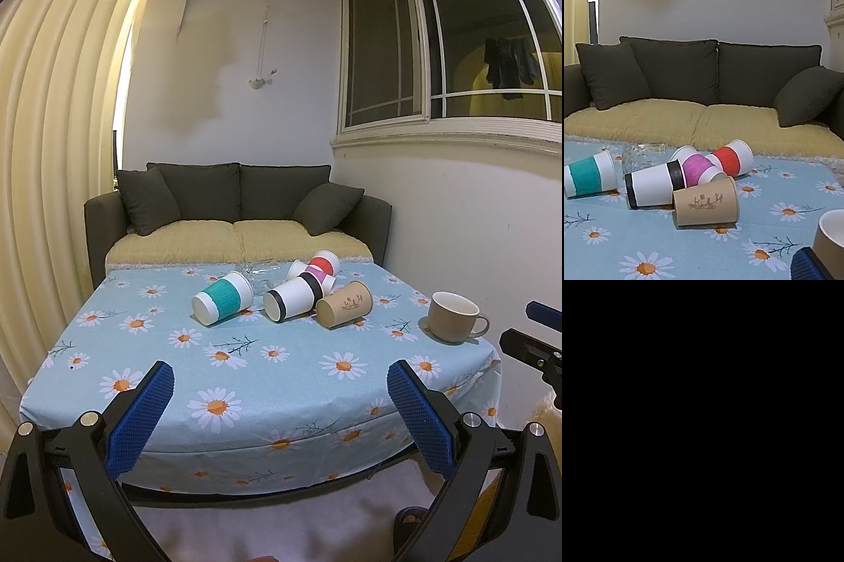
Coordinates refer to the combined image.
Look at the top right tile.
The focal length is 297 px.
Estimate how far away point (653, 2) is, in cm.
155.8
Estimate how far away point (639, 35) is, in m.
1.657
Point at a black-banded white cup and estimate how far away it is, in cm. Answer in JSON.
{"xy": [656, 183], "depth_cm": 46.0}
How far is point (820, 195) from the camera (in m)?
0.523
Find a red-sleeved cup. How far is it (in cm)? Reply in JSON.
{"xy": [731, 158], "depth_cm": 56.1}
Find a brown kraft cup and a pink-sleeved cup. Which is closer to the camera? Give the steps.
Brown kraft cup: at (706, 207), depth ≈ 40.8 cm
Pink-sleeved cup: at (697, 169), depth ≈ 50.5 cm
Compare the depths: 40.8 < 50.5
Closer: brown kraft cup
